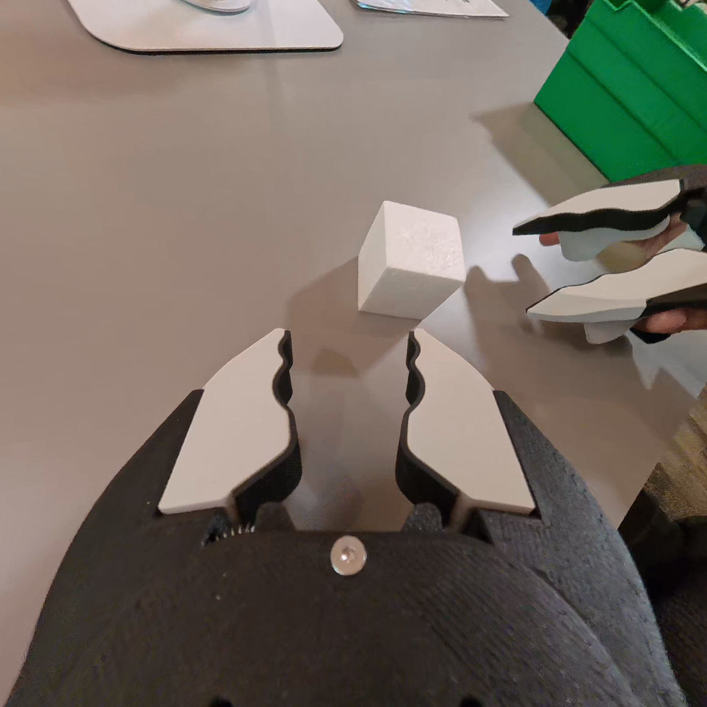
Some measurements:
Please determine how far apart the green box @ (631, 88) and the grey table @ (153, 191) are.
=> 18.3 inches.
If I'm looking through this camera, how far away is the white foam cube @ (411, 264)?
=> 6.3 inches.
how about pixel (625, 73), is it farther than 5 inches from the camera
Answer yes or no.
=> Yes.
Between pixel (170, 157) and the white mat @ (214, 27), what's closest to the camera?
=> Pixel (170, 157).
Estimate the camera's range to the grey table @ (153, 191).
=> 7.4 inches.
The white foam cube @ (411, 264) to pixel (333, 398), how far?
=> 3.4 inches.
what depth is pixel (147, 231) at
=> 7.0 inches.
